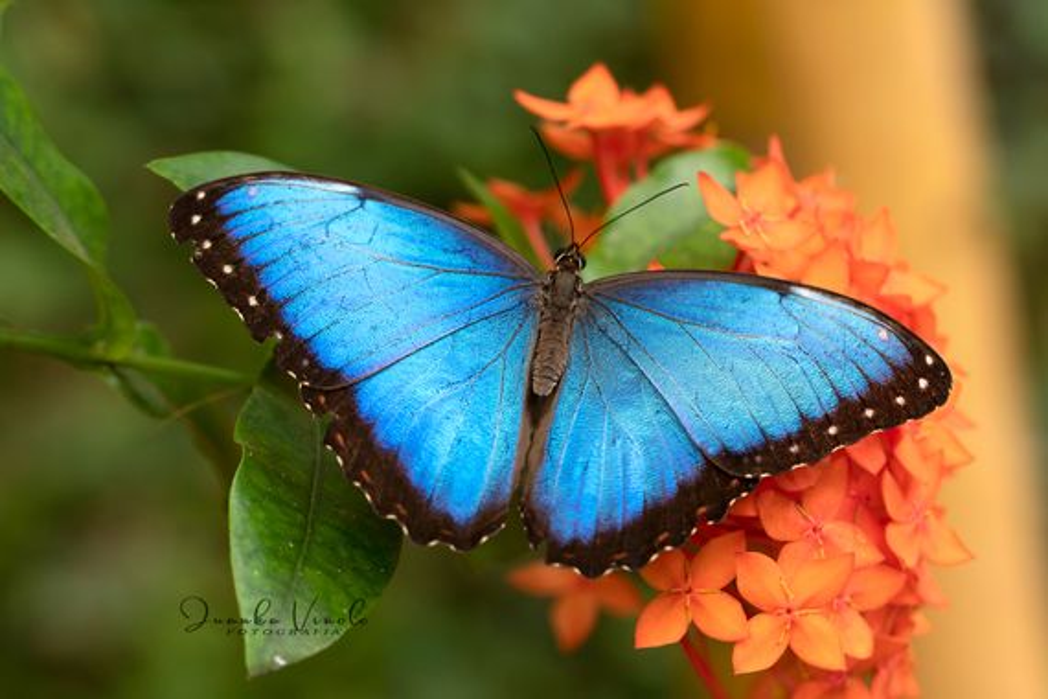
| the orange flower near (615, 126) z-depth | 33.2 centimetres. |
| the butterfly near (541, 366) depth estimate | 30.6 centimetres. |
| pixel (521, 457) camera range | 30.1 centimetres. |
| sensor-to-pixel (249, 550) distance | 26.8 centimetres. |
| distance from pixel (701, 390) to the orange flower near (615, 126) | 5.3 centimetres. |
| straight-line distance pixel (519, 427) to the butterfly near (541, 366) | 1.0 centimetres. |
